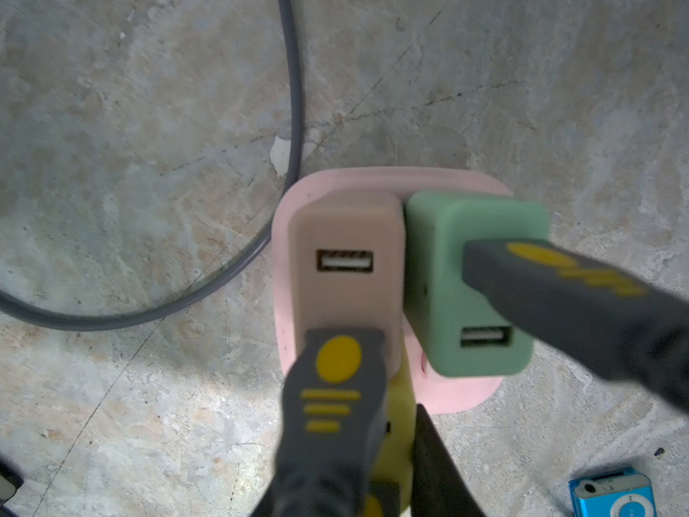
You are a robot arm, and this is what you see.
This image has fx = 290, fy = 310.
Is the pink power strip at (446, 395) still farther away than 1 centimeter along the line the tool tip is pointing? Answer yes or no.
Yes.

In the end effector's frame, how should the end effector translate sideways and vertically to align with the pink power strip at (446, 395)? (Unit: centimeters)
3.6 centimeters right, then 2.0 centimeters down.

